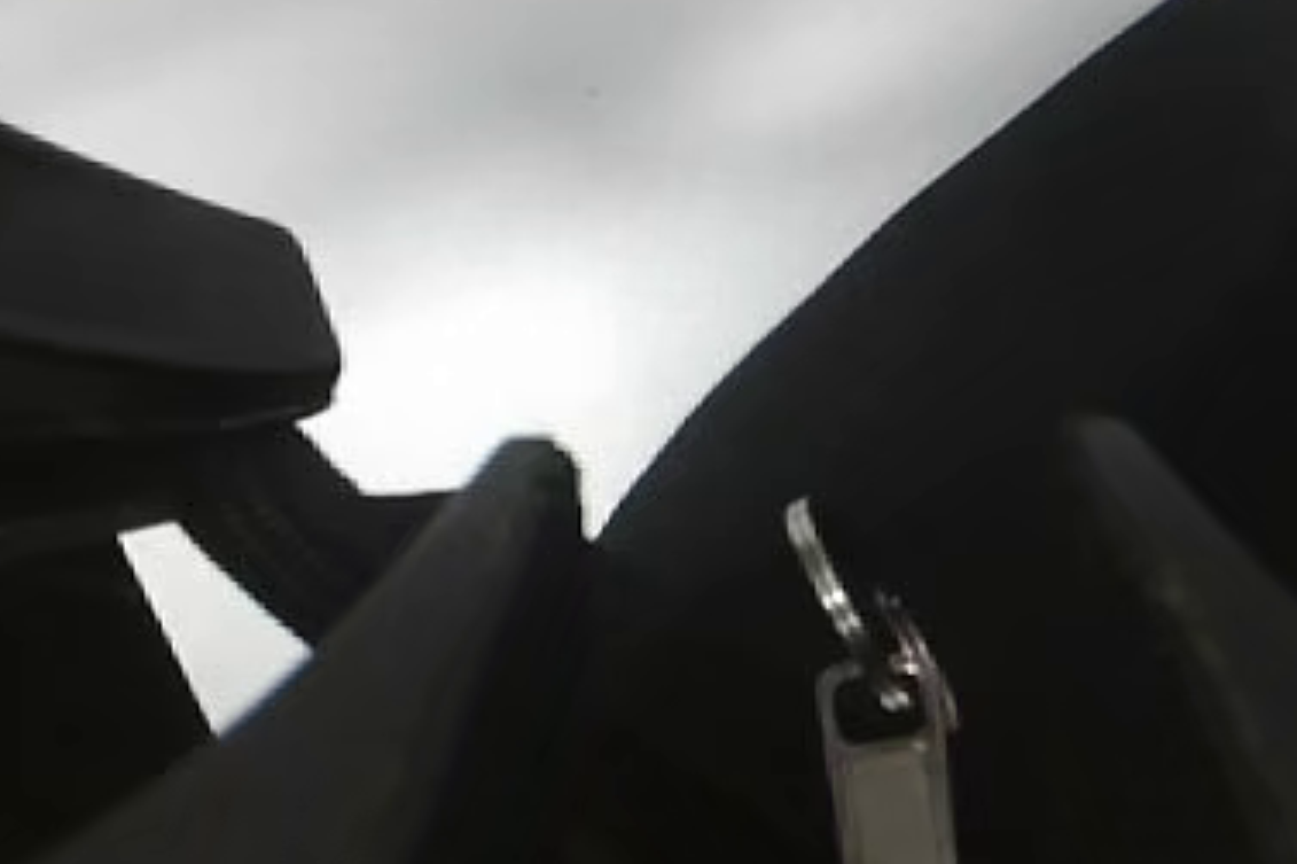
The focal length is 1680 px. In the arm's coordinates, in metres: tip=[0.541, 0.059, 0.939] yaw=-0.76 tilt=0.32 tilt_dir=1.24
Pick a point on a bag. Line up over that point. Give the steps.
Bag: at (1205, 597)
Spot straight below the gripper: (928, 247)
Offset right in the picture ≈ 0.025 m
Offset up in the picture ≈ 0.009 m (measured parallel to the ground, though from here the point appears below the landing spot)
Picture right, in the arm's axes = (cos(yaw), sin(yaw)) = (cos(-0.76), sin(-0.76)) = (0.725, -0.689)
Picture up, in the arm's axes = (-sin(yaw), cos(yaw)) = (0.689, 0.725)
Move = offset right × picture right + offset up × picture up = 0.025 × (0.725, -0.689) + 0.009 × (0.689, 0.725) = (0.024, -0.011) m
Goal = tip + move = (0.541, 0.059) + (0.024, -0.011) = (0.565, 0.048) m
Length of the move = √(0.024² + (-0.011)²) = 0.026 m
Lined up before moving (within 0.02 m)? 0.026 ≥ 0.02, so no
